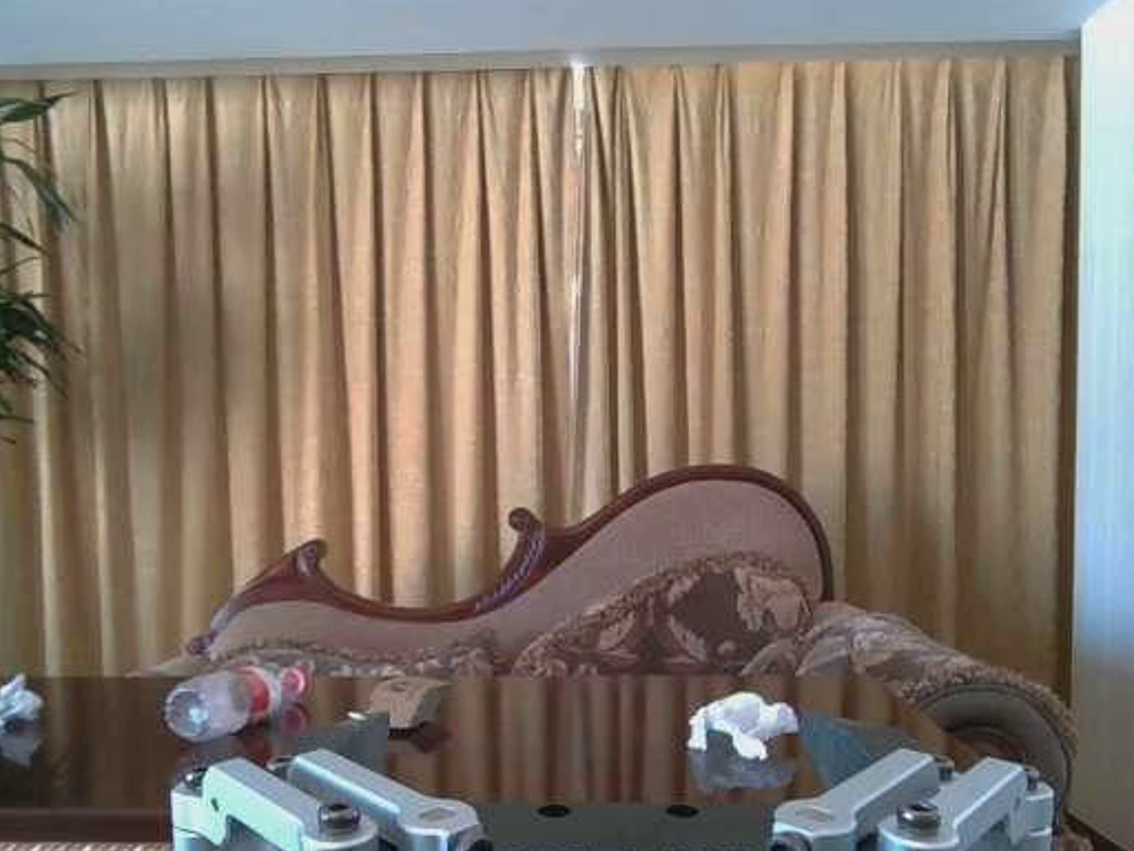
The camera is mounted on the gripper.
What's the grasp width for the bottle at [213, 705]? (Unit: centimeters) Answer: 5.8 cm
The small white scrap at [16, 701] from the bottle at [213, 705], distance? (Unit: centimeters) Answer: 26.7 cm
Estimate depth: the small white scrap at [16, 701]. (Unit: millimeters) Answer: 927 mm
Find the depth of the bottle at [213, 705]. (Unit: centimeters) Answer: 83.7 cm
